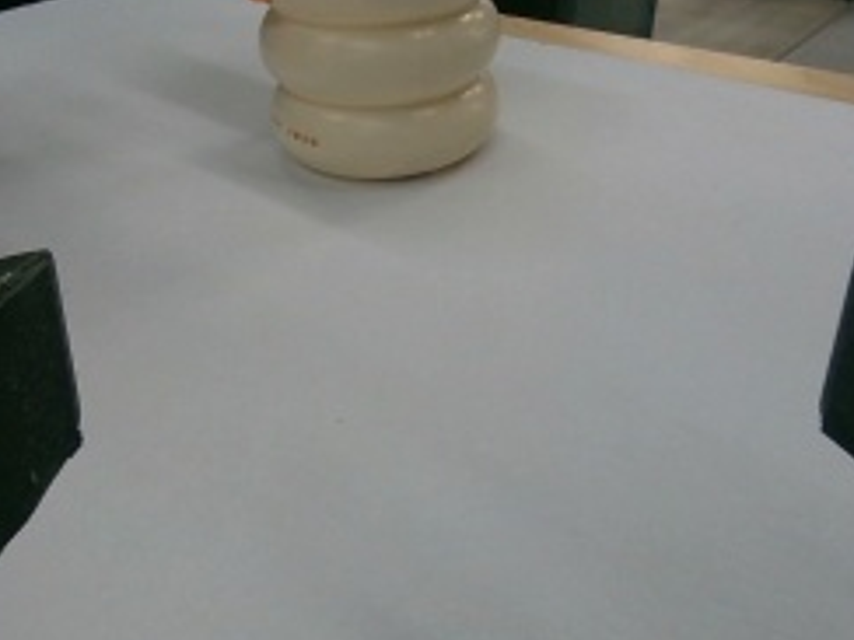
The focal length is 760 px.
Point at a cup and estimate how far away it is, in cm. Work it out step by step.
Location: (383, 19)
Edge pixels: (260, 36), (498, 36)
Size in the image = 498 - 260 = 238 px
Actual size: about 9.6 cm
Distance from the camera = focal length * actual size / size in the image = 760 * 9.6 / 238 = 30.7 cm
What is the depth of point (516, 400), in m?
0.21
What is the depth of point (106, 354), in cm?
23.9
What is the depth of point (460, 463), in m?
0.20
